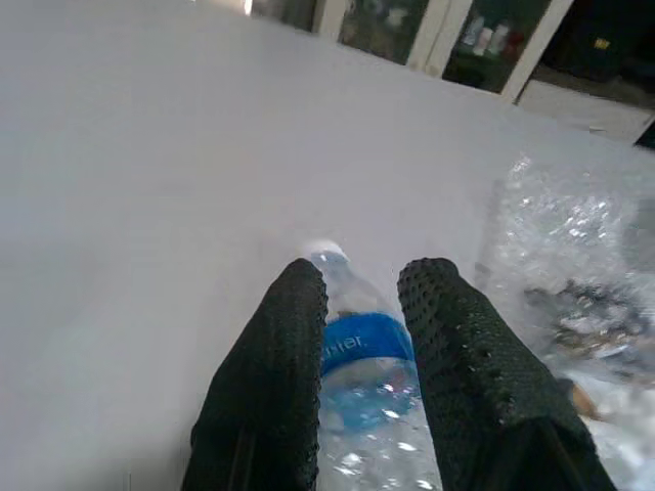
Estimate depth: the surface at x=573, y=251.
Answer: Depth: 28.7 cm.
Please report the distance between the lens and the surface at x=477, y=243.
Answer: Looks like 31.2 cm.
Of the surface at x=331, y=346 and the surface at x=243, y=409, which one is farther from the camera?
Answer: It's the surface at x=331, y=346.
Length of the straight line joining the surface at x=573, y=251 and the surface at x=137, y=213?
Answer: They're about 28.6 cm apart.
